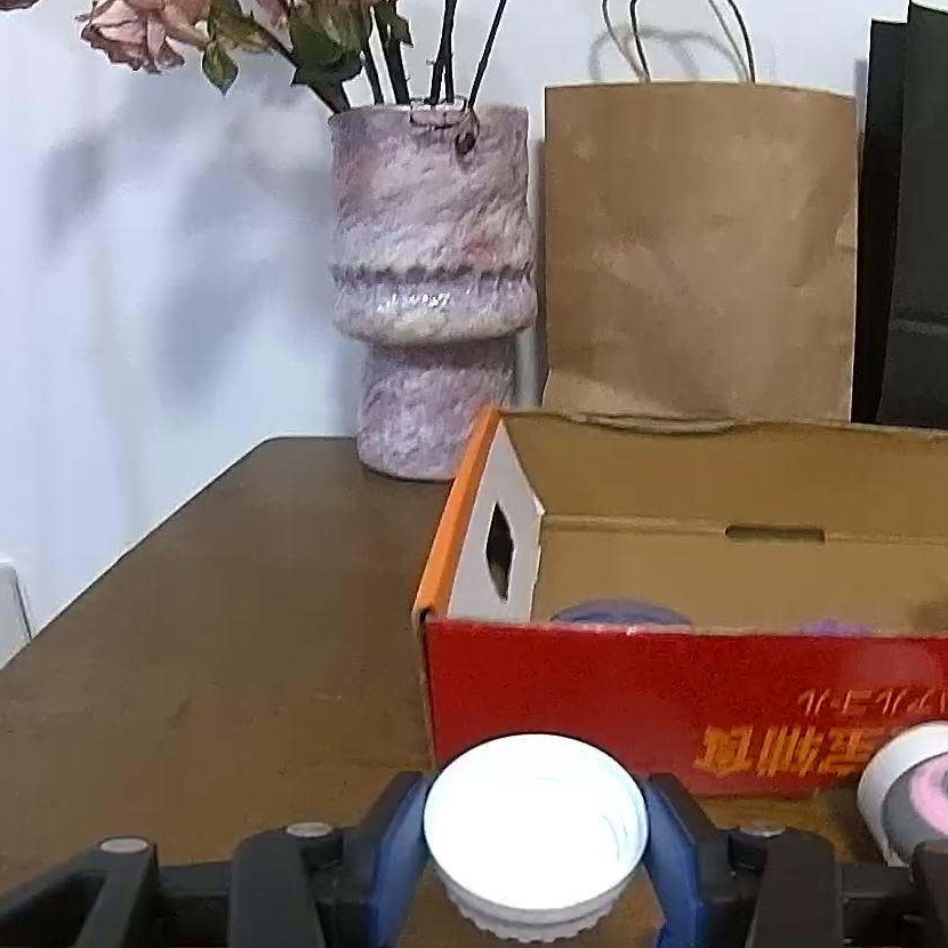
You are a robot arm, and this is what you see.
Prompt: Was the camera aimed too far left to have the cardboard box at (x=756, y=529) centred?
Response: Yes.

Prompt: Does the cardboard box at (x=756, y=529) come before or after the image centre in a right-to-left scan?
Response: Before.

